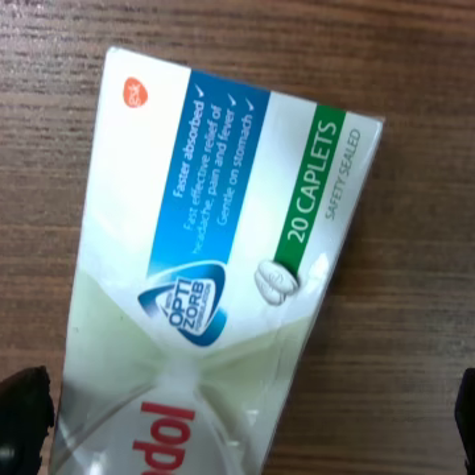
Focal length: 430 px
Operator: Is moving up or moving down in the wrist cam view what aims the gripper at the Panadol box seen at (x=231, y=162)?
1. down
2. up
Robot: 2.
Operator: How far does the Panadol box lie from the point of view of this shot?
1. 1.8 centimetres
2. 3.7 centimetres
3. 7.8 centimetres
4. 16.3 centimetres
Robot: 3.
Operator: What is the lateral distance, with direction, from the gripper tips to the Panadol box, in centimeters?
Robot: 0.4 centimetres to the left
